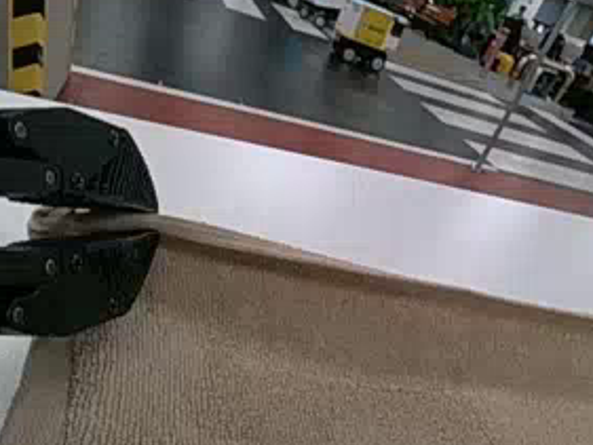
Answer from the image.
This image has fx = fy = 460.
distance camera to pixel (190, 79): 310 cm
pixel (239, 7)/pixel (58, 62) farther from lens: Pixel (239, 7)
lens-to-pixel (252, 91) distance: 329 cm
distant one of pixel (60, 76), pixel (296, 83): Pixel (296, 83)
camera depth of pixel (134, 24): 384 cm
